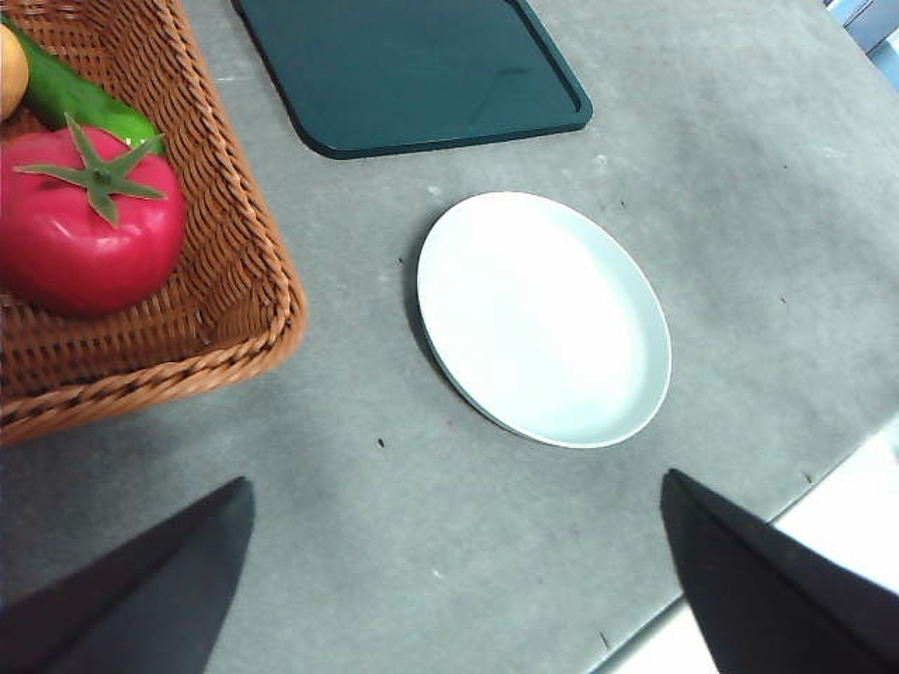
Tell me if the tool tip is pointed at the dark flat tray at pixel <409, 72> with no more than 2 inches of miss.
Answer: nope
What's nearer the fingertips, the brown wicker basket at pixel <246, 301> or the orange-yellow fruit at pixel <11, 72>?
Answer: the brown wicker basket
Should the gripper go up or down in the onboard camera view so it's aimed squarely at the glossy red tomato at pixel <84, 232>?
Answer: up
I'd like to know the vertical offset, gripper frame, from my fingers' line to the green cucumber at pixel <77, 98>. Round it.
Answer: up: 3 inches
Does the white plate at pixel <547, 316> sit on the left-hand side of the gripper in this picture?
Answer: nope
Relative to where the hand is now, is the green cucumber at pixel <77, 98> left or right?
Answer: left
